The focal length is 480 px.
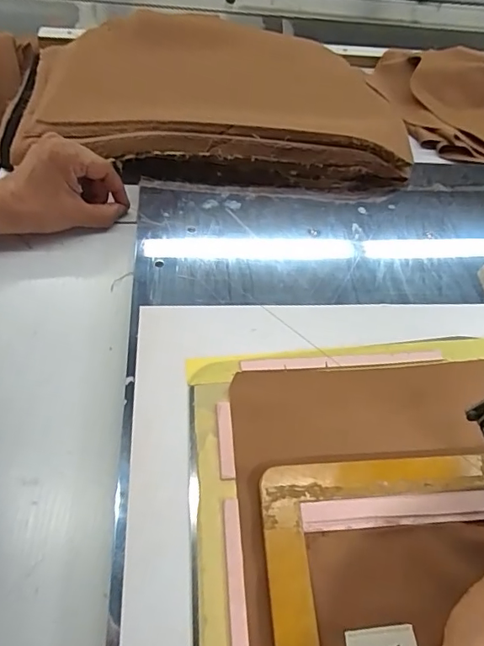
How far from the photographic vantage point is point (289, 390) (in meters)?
0.362

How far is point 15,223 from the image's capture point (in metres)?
0.435

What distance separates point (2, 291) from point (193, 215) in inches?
7.33

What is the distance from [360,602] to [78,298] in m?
0.324

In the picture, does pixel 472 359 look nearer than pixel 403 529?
No

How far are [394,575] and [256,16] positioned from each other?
96.3 centimetres

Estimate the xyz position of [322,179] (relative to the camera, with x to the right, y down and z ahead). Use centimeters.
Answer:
(8.9, -15.3, 52.8)

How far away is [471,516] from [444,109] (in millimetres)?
547

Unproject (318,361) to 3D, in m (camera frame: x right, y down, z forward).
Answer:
(0.062, 0.032, 0.377)

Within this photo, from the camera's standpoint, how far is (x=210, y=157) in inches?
19.95

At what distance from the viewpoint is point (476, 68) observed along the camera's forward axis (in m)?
0.670

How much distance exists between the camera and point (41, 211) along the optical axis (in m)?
0.433

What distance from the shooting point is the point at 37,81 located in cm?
58.7

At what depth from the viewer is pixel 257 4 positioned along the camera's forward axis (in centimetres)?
91.5

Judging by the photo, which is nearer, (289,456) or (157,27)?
(289,456)

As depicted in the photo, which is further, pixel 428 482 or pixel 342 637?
pixel 428 482

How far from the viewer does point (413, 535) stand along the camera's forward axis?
30.0 centimetres

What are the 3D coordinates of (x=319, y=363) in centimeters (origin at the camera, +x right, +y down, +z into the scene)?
(6.2, 3.3, 37.7)

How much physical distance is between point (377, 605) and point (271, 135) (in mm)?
434

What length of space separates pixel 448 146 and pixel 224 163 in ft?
0.975

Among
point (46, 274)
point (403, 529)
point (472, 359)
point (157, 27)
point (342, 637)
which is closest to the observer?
point (342, 637)

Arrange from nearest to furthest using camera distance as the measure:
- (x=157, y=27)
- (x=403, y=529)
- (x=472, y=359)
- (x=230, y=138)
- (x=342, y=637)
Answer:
1. (x=342, y=637)
2. (x=403, y=529)
3. (x=472, y=359)
4. (x=230, y=138)
5. (x=157, y=27)

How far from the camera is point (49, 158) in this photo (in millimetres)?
428
